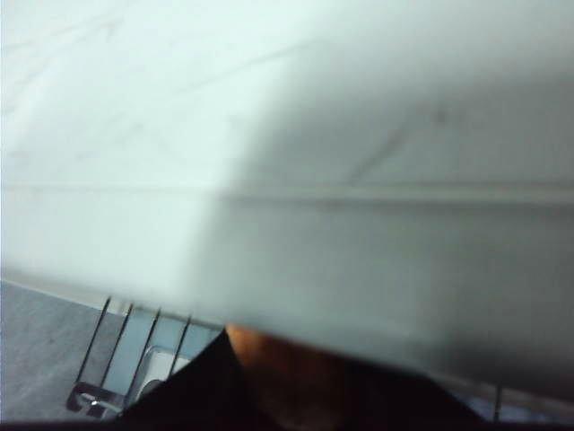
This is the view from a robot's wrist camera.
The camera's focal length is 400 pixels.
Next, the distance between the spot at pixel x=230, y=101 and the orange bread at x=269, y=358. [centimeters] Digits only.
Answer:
6.2
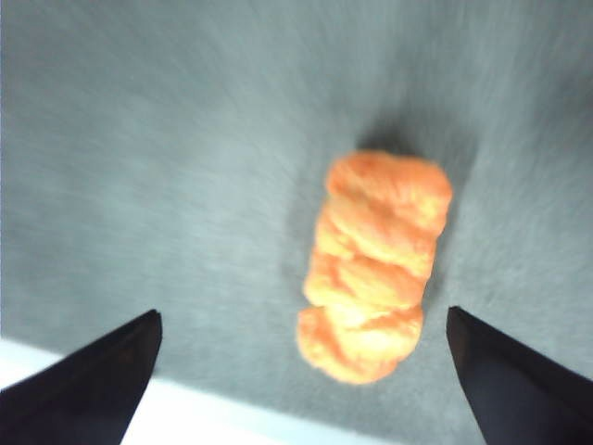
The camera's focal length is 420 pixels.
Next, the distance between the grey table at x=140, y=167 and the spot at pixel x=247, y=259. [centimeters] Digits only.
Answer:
8.6
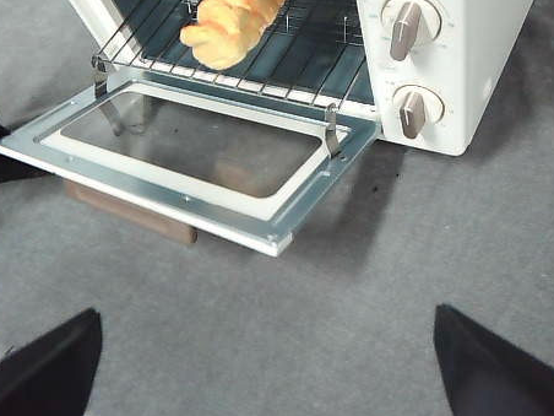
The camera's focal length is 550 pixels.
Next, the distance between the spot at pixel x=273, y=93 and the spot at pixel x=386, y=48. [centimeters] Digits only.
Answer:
14.3
